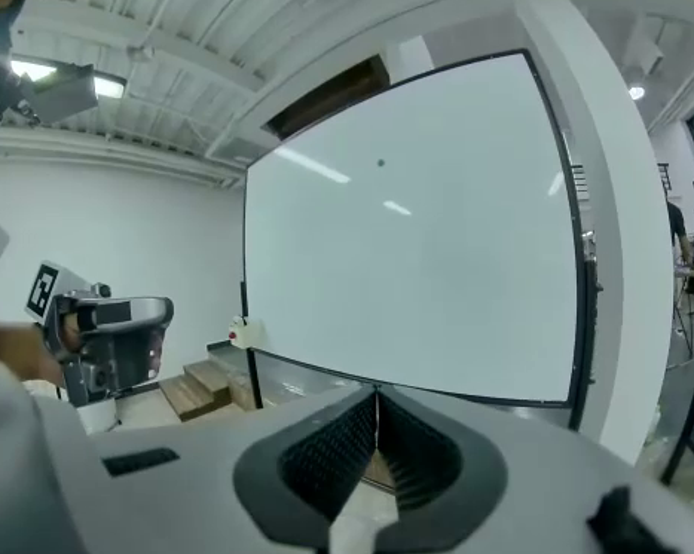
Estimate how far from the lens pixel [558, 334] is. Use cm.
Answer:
33.0 cm
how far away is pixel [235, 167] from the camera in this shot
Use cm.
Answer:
254.6 cm
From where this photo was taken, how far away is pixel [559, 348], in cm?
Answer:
32.7 cm
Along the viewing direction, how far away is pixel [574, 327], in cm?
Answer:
31.0 cm
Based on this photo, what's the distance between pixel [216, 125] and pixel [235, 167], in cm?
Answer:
58.6 cm
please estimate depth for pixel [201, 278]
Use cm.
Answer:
265.5 cm
